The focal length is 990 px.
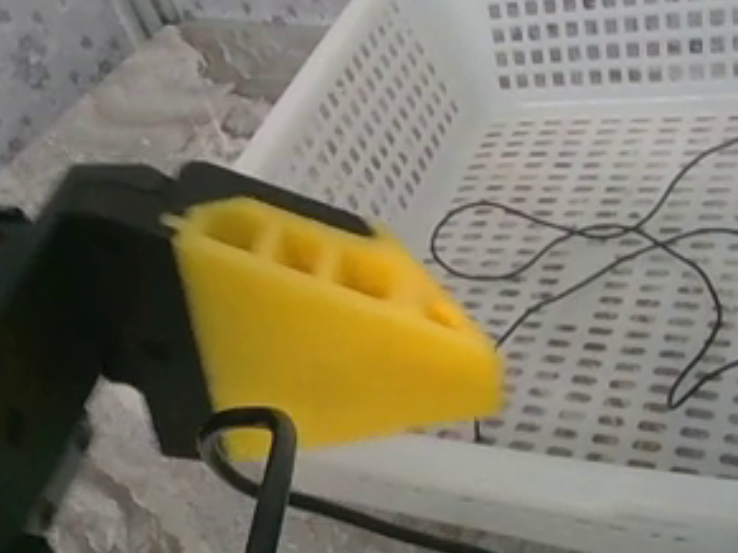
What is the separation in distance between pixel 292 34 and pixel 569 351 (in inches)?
16.37

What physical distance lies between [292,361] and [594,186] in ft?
1.21

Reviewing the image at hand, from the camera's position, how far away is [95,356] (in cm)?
18.6

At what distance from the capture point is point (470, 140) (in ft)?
1.91

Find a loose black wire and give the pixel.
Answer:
(612, 237)

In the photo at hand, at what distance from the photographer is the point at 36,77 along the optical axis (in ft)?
2.74

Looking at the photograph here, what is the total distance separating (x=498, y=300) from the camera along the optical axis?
484 mm

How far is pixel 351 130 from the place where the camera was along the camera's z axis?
0.51 m

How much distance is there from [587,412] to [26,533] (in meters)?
0.30

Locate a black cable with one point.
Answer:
(259,541)

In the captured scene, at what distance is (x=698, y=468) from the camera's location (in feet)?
1.28

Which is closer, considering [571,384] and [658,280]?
[571,384]

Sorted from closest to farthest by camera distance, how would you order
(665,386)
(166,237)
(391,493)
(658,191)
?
1. (166,237)
2. (391,493)
3. (665,386)
4. (658,191)

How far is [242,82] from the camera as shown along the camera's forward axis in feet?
2.43

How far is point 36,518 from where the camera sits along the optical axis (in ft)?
0.55

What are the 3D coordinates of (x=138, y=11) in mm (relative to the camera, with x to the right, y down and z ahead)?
(-211, -242, 888)

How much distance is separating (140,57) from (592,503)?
655mm

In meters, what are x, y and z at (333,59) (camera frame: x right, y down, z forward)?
(-0.019, -0.109, 0.502)
